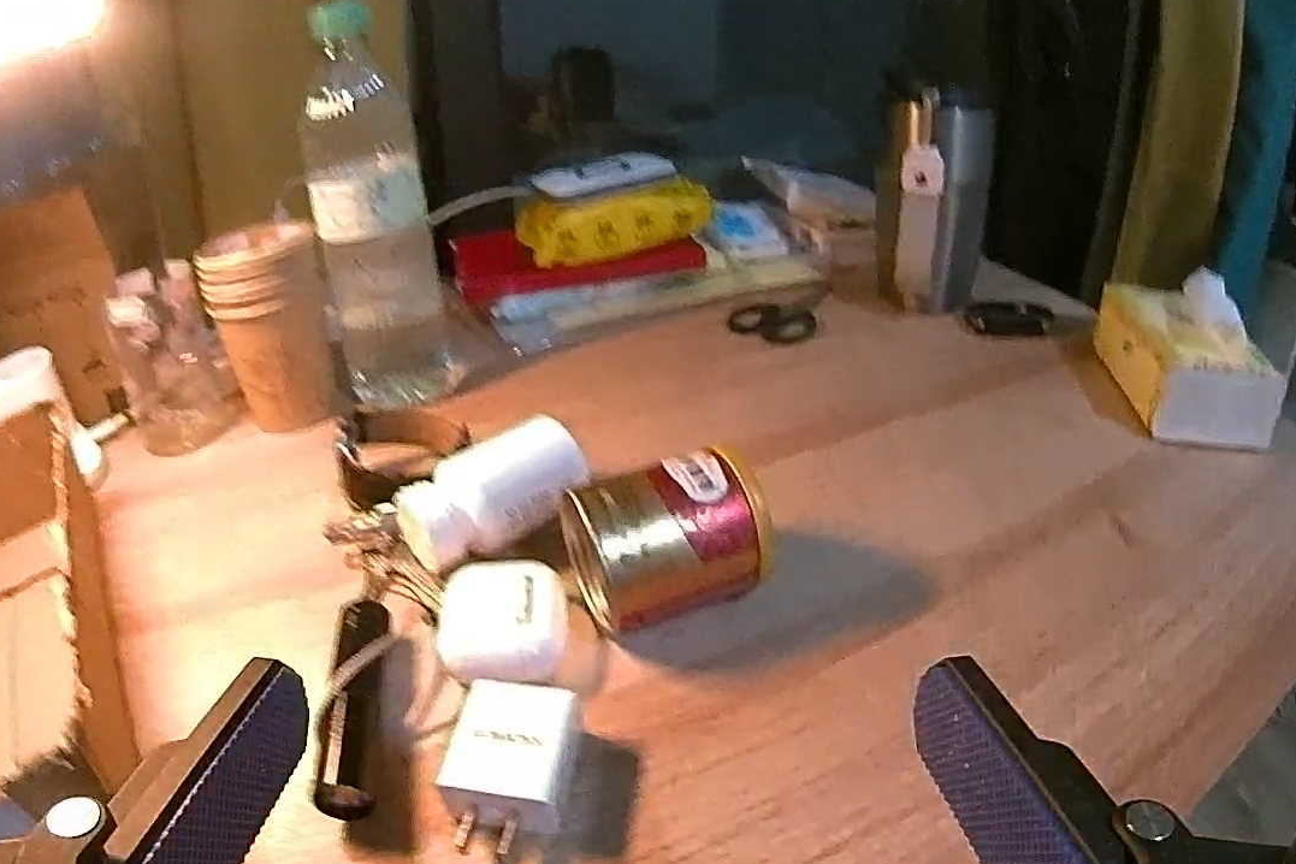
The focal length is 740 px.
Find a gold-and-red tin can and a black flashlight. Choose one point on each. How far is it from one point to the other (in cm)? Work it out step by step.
Gold-and-red tin can: pixel (669, 543), depth ≈ 23.2 cm
Black flashlight: pixel (350, 705), depth ≈ 21.7 cm
Difference across the image ≈ 11.4 cm
Depth difference = 23.2 − 21.7 = 1.5 cm
Distance = √(difference across the image² + depth difference²) = √(11.4² + 1.5²) = 11.5 cm
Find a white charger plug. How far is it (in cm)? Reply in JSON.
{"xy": [507, 765], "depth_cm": 19.4}
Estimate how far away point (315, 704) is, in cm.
24.0
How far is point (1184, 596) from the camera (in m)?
0.24
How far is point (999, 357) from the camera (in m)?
0.42
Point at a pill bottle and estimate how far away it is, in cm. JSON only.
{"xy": [495, 487], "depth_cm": 28.9}
